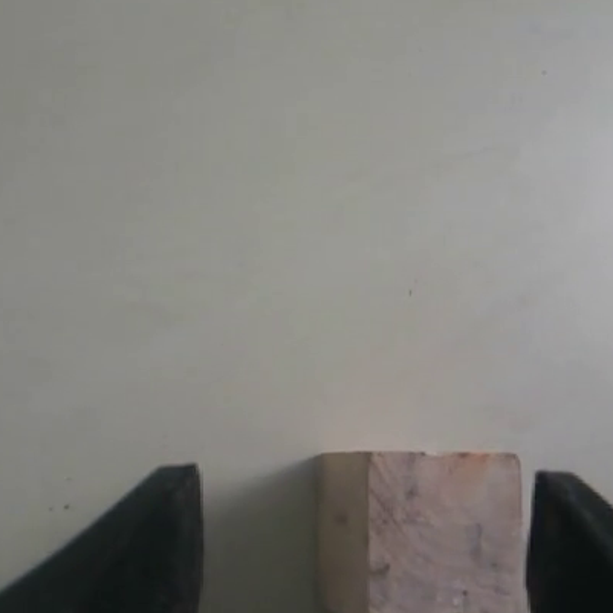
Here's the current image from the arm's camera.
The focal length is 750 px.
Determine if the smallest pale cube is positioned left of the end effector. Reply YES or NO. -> NO
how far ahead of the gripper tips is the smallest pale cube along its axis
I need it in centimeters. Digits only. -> 3.8
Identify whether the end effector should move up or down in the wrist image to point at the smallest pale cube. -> down
